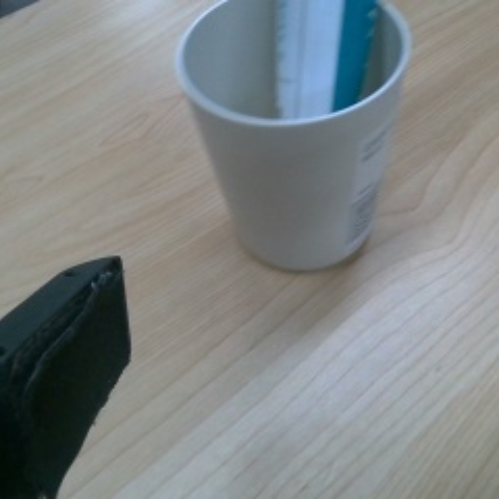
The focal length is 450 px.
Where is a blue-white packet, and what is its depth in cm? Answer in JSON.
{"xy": [325, 50], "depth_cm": 15.5}
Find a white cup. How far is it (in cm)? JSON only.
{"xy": [300, 146], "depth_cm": 13.7}
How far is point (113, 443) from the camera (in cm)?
17.8
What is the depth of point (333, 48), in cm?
15.5
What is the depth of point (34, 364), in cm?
6.3
